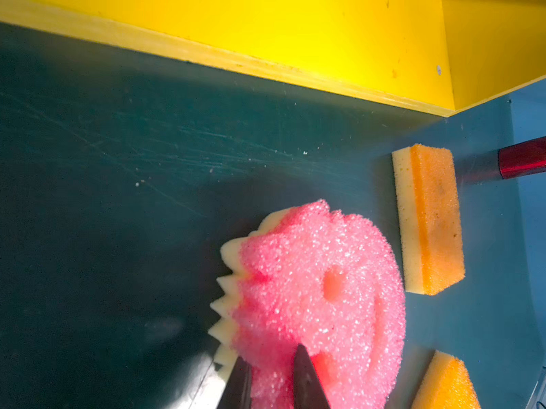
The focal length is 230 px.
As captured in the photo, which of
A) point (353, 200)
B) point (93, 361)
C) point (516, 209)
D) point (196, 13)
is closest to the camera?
point (93, 361)

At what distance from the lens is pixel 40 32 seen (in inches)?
3.41

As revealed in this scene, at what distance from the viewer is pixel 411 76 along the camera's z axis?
8.37 inches

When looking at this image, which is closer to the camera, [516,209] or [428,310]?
[428,310]

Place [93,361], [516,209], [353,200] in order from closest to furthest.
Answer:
[93,361]
[353,200]
[516,209]

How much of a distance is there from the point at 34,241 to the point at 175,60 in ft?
0.292

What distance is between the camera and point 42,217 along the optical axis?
79mm

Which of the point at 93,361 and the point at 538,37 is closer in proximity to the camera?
the point at 93,361

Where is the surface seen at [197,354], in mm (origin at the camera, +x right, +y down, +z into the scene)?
(-35, 64, 99)

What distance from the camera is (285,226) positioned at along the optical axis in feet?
0.319

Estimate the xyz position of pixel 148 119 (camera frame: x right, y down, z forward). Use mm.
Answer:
(-54, -34, 102)

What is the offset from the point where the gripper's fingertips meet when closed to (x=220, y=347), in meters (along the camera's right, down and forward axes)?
(-0.023, 0.005, 0.015)

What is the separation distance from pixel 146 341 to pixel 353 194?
0.493 ft

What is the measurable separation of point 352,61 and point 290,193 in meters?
0.100

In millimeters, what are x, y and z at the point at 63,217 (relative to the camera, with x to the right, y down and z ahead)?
(-76, 5, 82)

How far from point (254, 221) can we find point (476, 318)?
1.082ft

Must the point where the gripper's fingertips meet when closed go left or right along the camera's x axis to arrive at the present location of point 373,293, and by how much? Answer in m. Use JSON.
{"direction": "right", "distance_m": 0.054}

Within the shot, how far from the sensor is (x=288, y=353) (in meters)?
0.080

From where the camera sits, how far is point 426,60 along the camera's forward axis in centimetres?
23.1

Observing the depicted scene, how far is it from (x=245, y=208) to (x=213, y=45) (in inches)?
2.83

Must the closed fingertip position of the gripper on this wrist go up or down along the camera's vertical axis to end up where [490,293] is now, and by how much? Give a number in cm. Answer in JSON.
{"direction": "down", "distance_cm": 5.4}

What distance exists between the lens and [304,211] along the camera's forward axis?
102 millimetres

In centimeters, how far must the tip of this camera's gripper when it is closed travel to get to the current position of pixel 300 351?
1.8

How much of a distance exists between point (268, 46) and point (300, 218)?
90 mm

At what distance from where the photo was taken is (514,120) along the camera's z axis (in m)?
0.451

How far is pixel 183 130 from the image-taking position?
0.360ft
